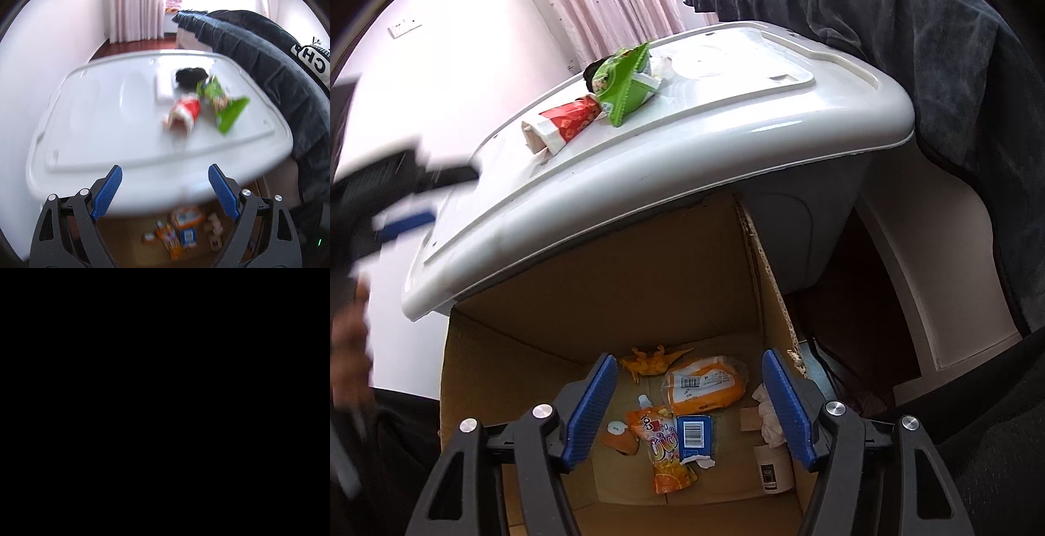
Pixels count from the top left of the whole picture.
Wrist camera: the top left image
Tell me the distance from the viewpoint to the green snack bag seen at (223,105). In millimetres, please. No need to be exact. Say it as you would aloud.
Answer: One hundred ninety millimetres.
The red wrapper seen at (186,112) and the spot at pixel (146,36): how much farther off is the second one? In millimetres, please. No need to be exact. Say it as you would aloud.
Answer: One thousand two hundred fifty-five millimetres.
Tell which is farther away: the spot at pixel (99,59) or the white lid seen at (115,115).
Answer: The spot at pixel (99,59).
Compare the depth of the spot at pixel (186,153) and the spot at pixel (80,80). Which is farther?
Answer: The spot at pixel (80,80).
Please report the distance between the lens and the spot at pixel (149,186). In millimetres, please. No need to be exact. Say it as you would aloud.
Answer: One hundred fifty-three millimetres.
